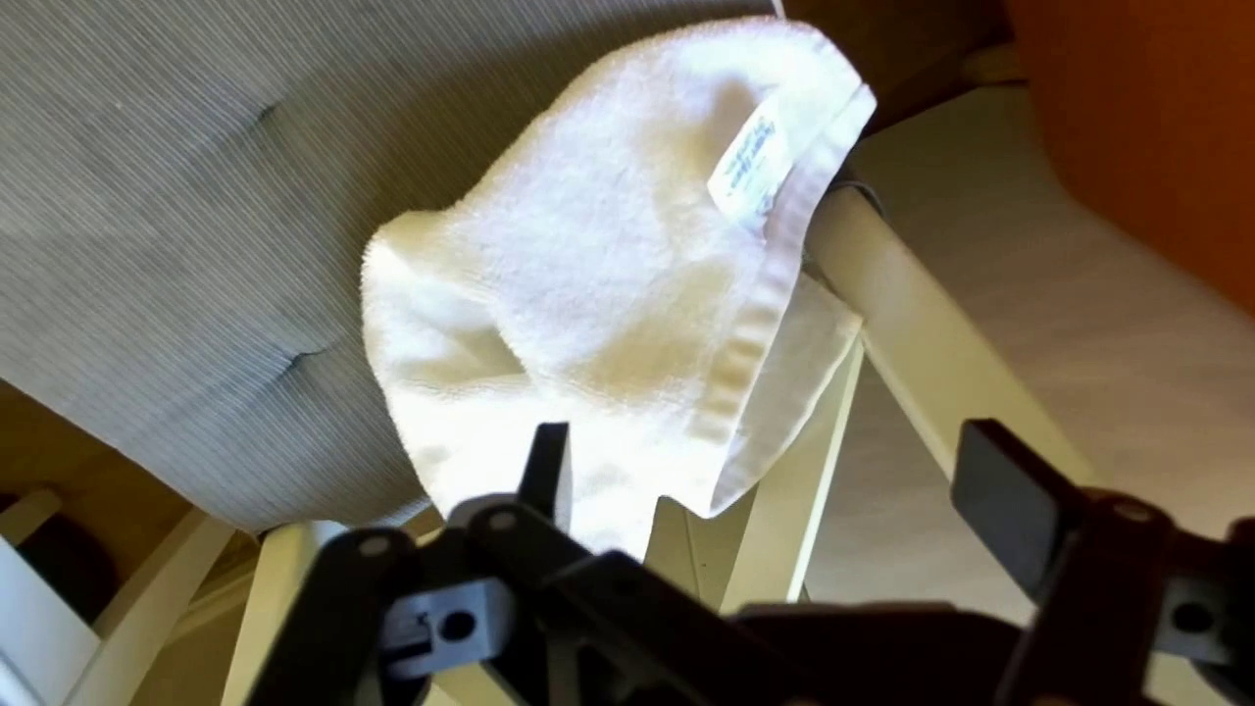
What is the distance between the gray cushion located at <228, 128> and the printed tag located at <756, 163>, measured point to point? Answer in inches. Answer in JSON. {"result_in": 8.2}
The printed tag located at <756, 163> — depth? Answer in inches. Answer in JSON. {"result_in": 9.9}
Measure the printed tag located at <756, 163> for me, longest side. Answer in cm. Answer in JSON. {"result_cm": 4.1}
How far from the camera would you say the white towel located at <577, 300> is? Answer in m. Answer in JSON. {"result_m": 0.247}
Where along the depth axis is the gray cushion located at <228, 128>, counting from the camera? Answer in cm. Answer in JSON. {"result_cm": 28.6}
